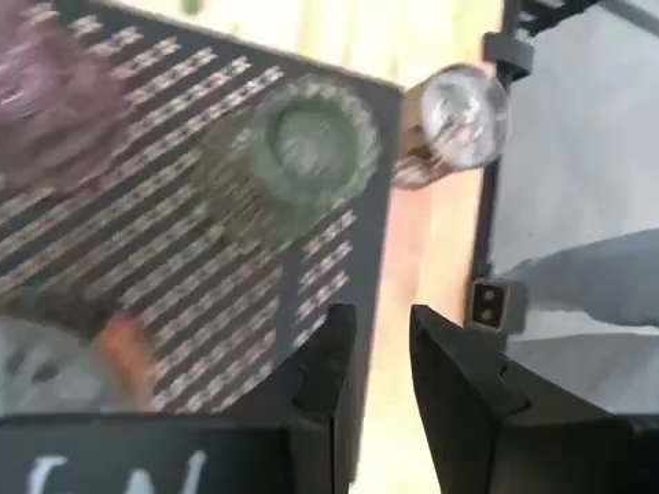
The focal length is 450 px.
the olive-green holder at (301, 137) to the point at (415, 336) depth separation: 43 mm.
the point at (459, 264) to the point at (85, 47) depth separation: 232 mm.
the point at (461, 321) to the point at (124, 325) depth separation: 254 mm.
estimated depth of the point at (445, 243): 418 mm.
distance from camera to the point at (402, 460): 406 mm.
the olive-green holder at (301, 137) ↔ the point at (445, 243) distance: 304 mm.
